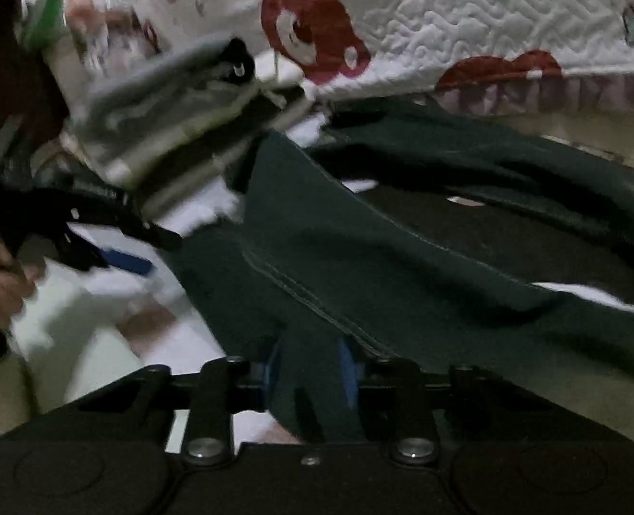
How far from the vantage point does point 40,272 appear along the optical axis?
23.1cm

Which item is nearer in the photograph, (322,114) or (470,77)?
(470,77)

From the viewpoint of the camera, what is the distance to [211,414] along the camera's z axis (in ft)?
0.225

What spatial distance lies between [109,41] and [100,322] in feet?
2.422

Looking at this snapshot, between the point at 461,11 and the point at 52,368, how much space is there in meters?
0.625

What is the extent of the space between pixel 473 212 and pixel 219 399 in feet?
0.930

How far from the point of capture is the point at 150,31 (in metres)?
0.723

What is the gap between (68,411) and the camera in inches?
2.34

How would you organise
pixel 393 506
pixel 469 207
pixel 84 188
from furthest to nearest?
pixel 469 207, pixel 84 188, pixel 393 506

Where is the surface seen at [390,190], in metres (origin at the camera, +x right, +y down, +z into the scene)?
(0.073, -0.066, 0.351)

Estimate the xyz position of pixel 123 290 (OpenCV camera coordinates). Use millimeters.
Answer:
(-205, 34, 344)

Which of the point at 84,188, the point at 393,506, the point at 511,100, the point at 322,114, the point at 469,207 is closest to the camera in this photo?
the point at 393,506

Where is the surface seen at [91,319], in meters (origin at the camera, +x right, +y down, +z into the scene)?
(-0.234, 0.063, 0.319)

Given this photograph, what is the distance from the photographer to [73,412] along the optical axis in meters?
0.060

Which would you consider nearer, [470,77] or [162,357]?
[162,357]

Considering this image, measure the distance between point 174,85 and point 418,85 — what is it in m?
0.337

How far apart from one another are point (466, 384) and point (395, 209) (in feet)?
0.843

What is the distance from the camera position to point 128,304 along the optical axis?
32.4cm

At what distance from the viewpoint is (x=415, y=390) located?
0.082 m

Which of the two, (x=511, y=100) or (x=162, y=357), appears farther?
(x=511, y=100)

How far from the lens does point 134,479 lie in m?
0.044

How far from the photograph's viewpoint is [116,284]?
1.167ft

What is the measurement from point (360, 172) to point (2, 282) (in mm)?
350
